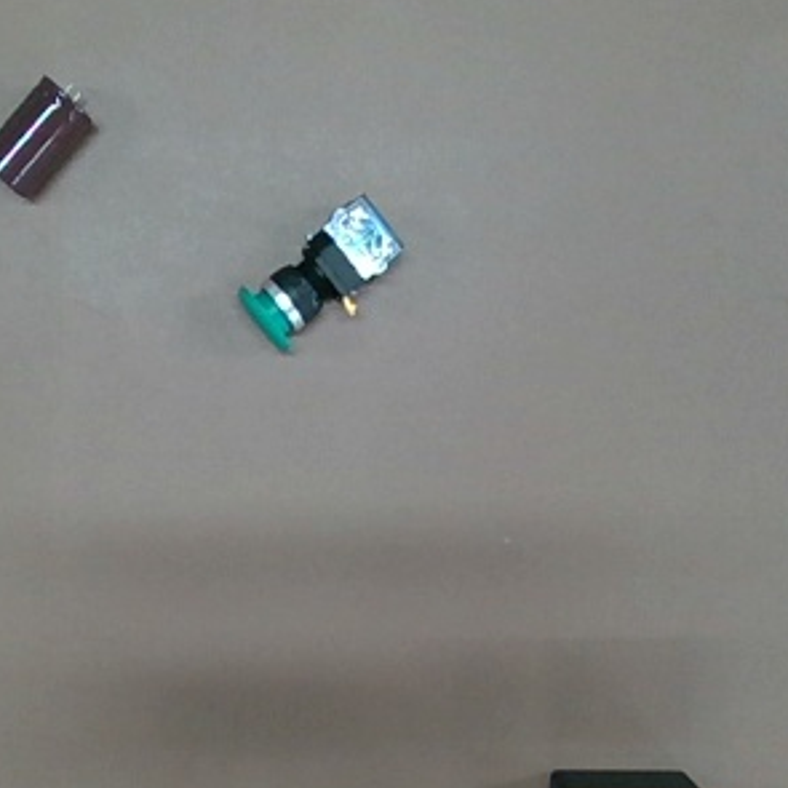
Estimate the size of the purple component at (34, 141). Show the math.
Real span ≈ 5.3 cm
Edges: (3, 178), (77, 93)
Span in pixels = √((77 - 3)² + (178 - 93)²) = 113 px
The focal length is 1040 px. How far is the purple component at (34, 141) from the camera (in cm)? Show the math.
Distance = focal length × real span / span in pixels = 1040 × 5.3 / 113 = 48.8 cm
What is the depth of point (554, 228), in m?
0.518
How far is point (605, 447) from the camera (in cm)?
53.7
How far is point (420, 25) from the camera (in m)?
0.502
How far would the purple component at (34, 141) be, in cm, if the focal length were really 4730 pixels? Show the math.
Distance = focal length × real span / span in pixels = 4730 × 5.3 / 113 = 221.8 cm
